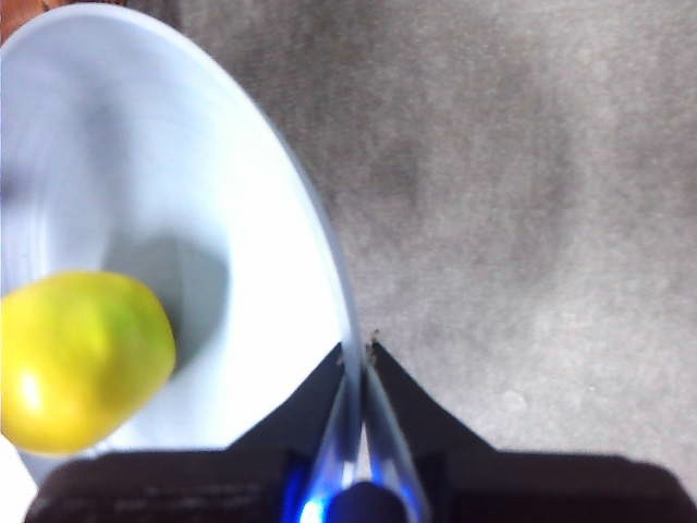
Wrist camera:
When you look at this photo, can you tell me which of the two, the lemon near (80, 361) or point (369, 232), is positioned farther away from the camera that took it?
point (369, 232)
How far does point (387, 149) lie from the point of view of this shot?
roughly 21.7 centimetres
Which of point (294, 129) and point (9, 385) is the camera farther from?
point (294, 129)
